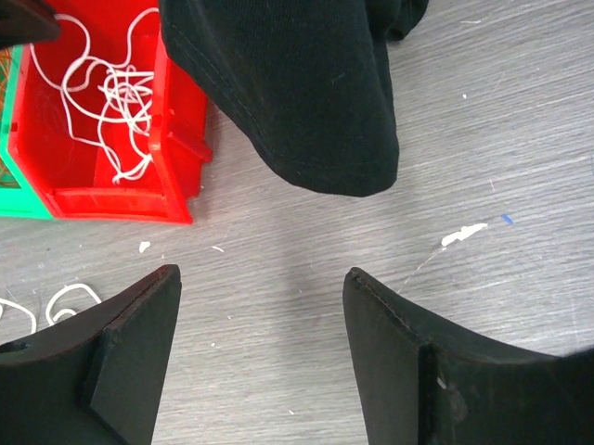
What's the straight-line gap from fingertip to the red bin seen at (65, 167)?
23.3 cm.
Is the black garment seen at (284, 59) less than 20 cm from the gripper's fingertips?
Yes.
